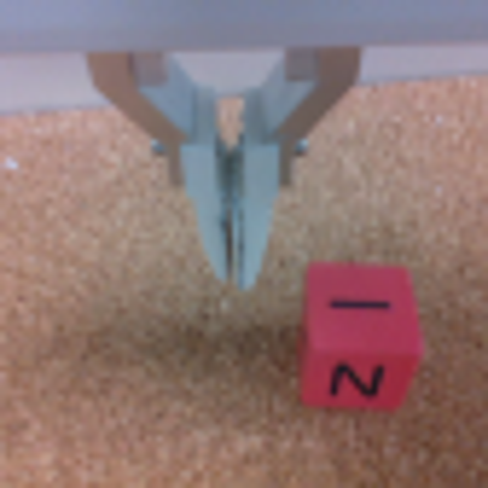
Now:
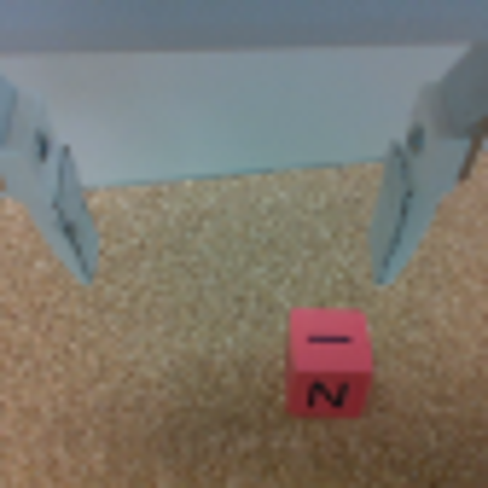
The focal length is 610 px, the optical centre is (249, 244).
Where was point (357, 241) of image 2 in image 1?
[394, 178]
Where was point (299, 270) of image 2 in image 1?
[319, 214]
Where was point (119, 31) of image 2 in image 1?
out of view
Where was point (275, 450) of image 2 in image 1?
[284, 454]
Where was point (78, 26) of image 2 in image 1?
out of view
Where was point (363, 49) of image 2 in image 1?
out of view
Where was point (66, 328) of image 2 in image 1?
[15, 285]
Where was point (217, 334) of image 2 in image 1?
[211, 295]
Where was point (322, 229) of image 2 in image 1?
[349, 163]
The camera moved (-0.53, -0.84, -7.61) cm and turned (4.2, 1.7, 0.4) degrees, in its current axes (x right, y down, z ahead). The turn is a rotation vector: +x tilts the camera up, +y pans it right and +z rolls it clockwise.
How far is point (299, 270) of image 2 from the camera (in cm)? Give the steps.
Same point in image 1: (319, 214)
Lens distortion: small
Without the rotation = (319, 214) rotated by (-4.2, -1.7, -0.4) degrees = (301, 258)
Disparity in y = 258 − 270 = -12 px
Pixels from centre = 258 − 244 = 14 px
Depth = (focal length × move down − pixels from centre × move ahead) ÷ disparity = (610 × (-0.84) − 14 × (-7.61)) ÷ (-12) = (-512.4 − (-106.54)) ÷ (-12) = -405.86 ÷ (-12) = 33.8 cm
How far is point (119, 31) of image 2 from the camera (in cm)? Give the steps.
Same point in image 1: out of view, so can't triangulate
Estimated depth ≈ 44.6 cm
